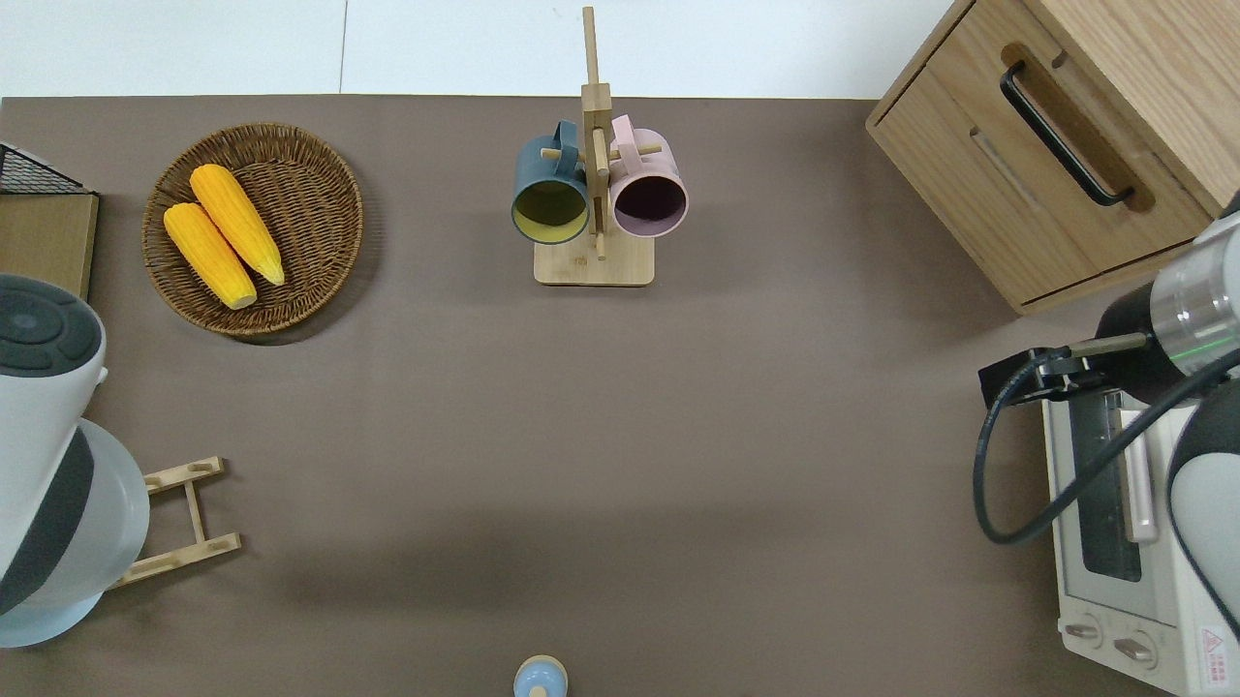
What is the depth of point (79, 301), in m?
0.374
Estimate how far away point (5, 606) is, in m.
0.336
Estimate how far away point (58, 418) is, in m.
0.353
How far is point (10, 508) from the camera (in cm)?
33.0
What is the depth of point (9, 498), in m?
0.330
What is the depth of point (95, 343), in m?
0.365
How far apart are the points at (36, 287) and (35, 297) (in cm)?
0.8
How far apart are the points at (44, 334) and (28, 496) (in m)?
0.082
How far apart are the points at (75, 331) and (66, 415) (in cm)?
4.5
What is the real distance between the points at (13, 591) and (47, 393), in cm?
9.9
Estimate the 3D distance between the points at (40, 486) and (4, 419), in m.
0.040
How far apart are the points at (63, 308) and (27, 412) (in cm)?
6.0
